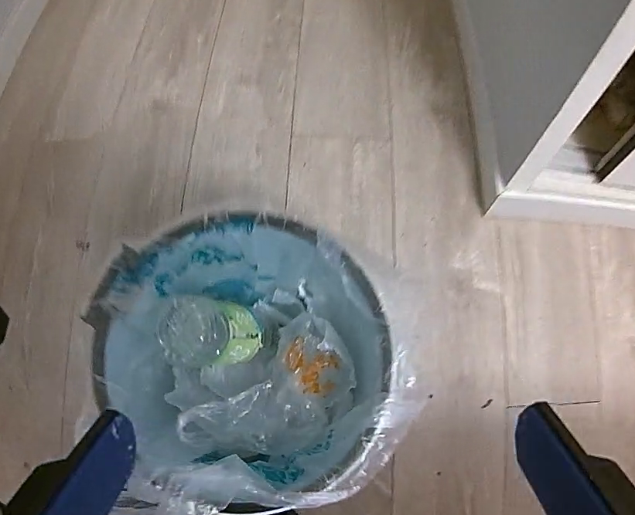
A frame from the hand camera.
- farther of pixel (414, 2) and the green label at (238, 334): pixel (414, 2)
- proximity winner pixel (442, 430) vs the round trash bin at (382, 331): round trash bin at (382, 331)
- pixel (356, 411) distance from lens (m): 0.350
